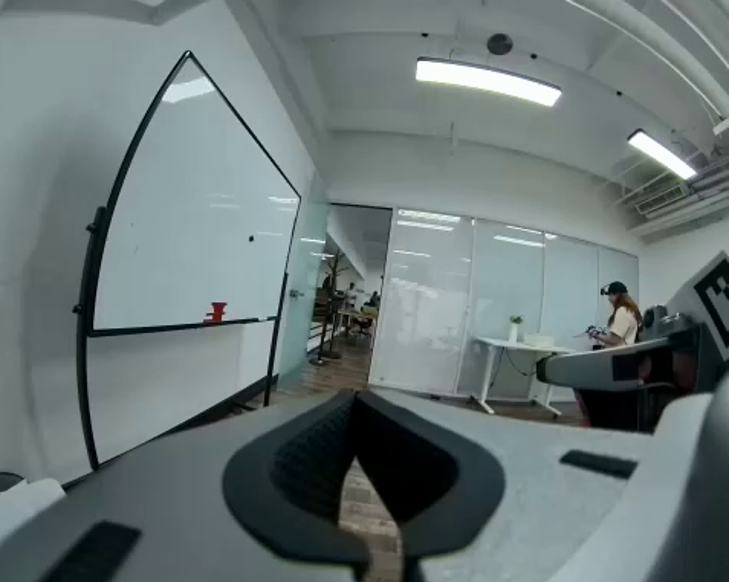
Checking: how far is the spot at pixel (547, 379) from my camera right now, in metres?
0.170 m
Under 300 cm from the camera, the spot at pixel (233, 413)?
Yep
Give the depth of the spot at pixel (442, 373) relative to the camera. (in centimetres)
285.7 cm
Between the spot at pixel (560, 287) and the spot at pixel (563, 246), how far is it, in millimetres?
620 mm
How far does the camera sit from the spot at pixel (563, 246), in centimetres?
279.6 cm
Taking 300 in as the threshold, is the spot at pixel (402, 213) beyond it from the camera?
Nope
